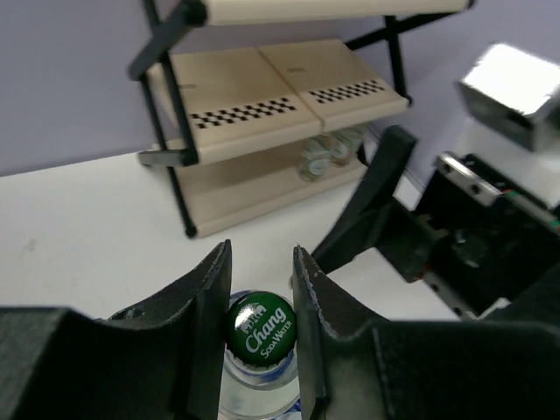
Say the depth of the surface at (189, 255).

0.643 meters.

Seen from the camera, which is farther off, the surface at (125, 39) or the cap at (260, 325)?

The surface at (125, 39).

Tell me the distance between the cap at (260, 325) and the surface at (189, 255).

0.545 meters.

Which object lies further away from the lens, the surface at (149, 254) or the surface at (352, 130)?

The surface at (352, 130).

